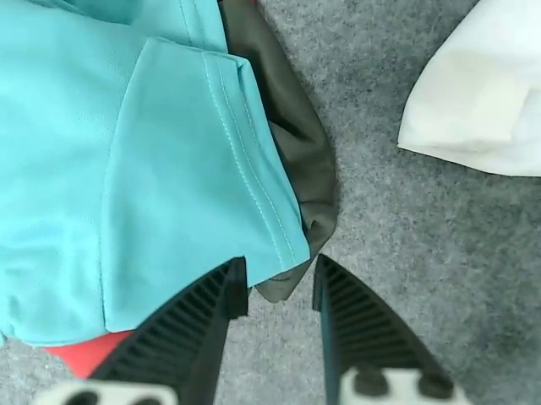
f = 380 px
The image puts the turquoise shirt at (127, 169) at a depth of 16.0 cm.
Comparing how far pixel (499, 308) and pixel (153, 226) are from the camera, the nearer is pixel (153, 226).
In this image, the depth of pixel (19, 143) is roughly 16.3 cm.
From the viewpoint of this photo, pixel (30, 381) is 26.8 cm away.
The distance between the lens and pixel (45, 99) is 15.9 cm.
